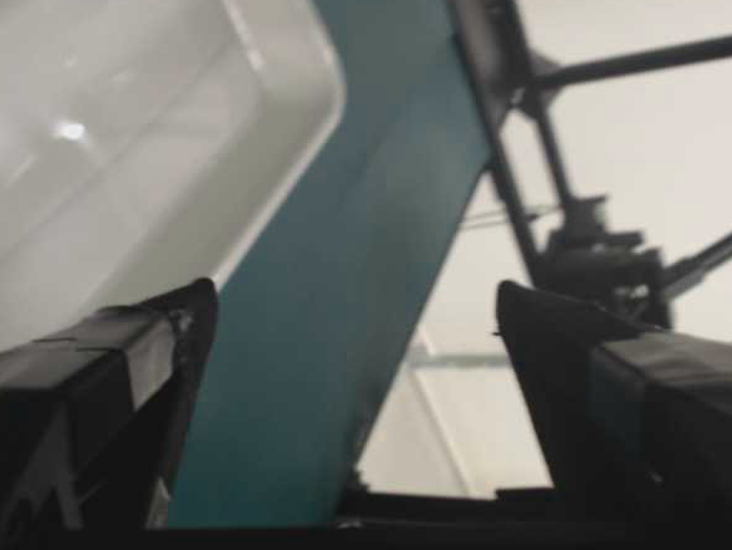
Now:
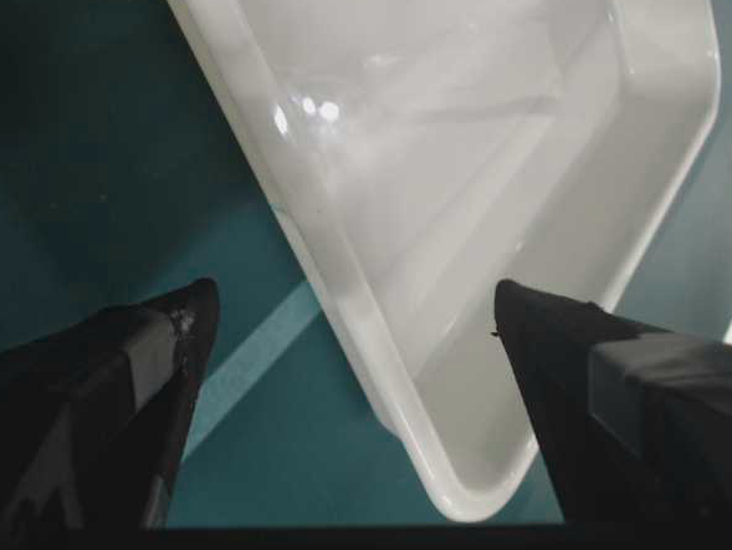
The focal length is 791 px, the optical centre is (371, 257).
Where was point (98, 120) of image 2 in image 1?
out of view
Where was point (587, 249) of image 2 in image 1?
[208, 234]
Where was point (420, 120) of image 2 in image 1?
[21, 139]
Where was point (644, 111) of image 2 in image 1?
[279, 115]
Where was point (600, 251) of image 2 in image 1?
[218, 234]
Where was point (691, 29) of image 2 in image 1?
[307, 45]
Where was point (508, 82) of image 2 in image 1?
[123, 101]
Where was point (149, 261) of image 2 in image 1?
out of view
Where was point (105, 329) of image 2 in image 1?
on the gripper
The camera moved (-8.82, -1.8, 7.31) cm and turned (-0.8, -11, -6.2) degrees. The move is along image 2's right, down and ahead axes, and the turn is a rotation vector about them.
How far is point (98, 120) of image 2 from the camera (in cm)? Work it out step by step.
Same point in image 1: out of view, so can't triangulate
Depth ≈ 17.2 cm
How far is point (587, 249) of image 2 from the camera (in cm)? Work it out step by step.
Same point in image 1: (208, 234)
Lens distortion: small
With the camera's turn undone = (208, 234) rotated by (0.8, 11, 6.2) degrees = (366, 214)
Shift in x = 366 - 587 = -221 px
Pixels from centre = 366 - 371 = -5 px
Depth = (focal length × move right - pixels from centre × move ahead) / shift = (791 × (-8.82) - (-5) × 7.31) / (-221) = (-6976.62 - (-36.55)) / (-221) = -6940.07 / (-221) = 31.4 cm
